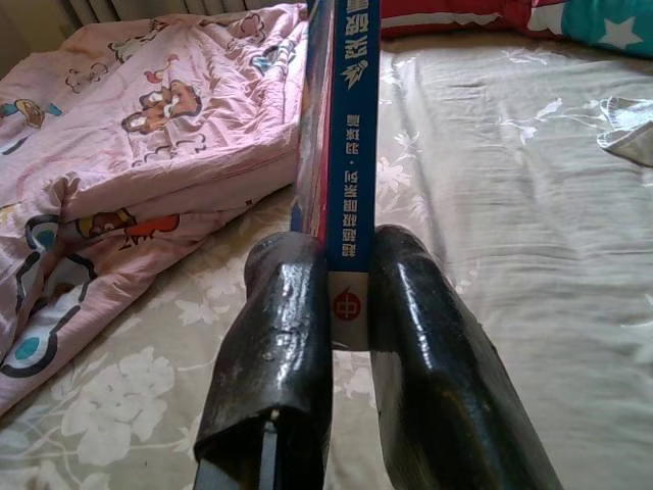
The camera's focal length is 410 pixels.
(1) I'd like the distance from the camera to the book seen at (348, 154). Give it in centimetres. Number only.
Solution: 8.2
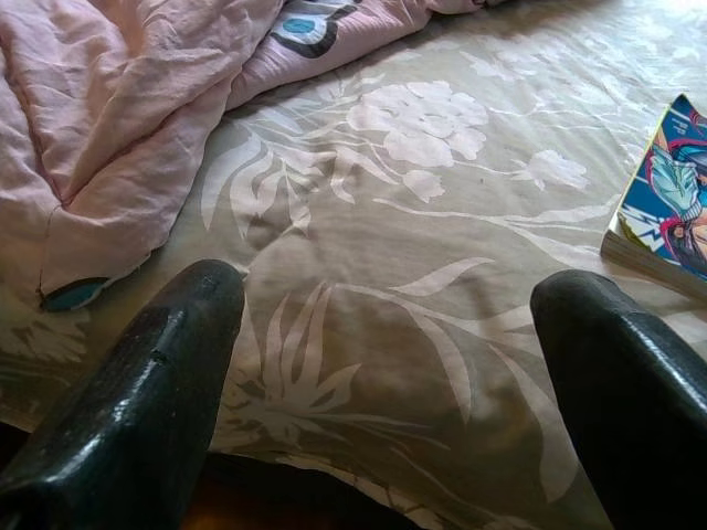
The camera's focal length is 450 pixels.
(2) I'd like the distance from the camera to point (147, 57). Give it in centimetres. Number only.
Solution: 24.5
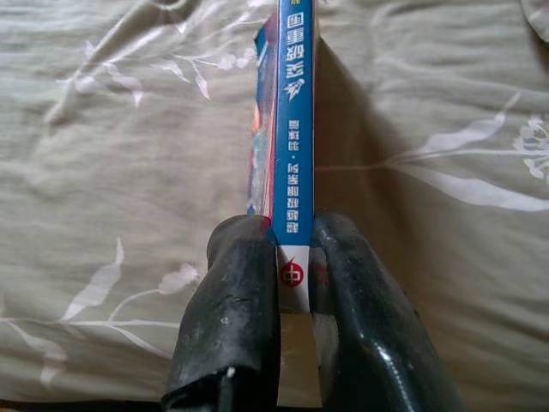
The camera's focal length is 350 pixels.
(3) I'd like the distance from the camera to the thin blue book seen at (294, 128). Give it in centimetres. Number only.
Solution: 9.8
